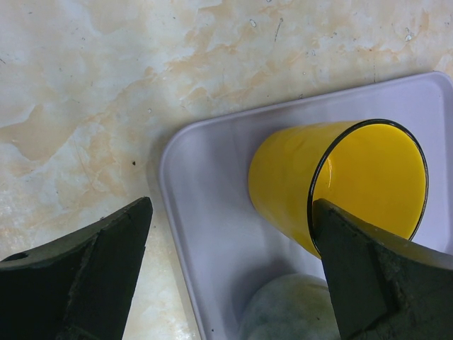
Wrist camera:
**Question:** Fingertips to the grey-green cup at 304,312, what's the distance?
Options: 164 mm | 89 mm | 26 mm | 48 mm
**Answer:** 89 mm

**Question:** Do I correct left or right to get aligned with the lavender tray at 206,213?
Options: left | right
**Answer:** left

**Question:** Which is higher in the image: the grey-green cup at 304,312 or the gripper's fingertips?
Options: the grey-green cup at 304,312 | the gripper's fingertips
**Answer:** the gripper's fingertips

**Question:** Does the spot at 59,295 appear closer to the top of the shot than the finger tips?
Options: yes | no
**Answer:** no

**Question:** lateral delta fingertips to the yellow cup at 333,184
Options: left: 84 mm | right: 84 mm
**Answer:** right: 84 mm

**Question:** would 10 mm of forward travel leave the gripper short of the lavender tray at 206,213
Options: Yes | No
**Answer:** Yes

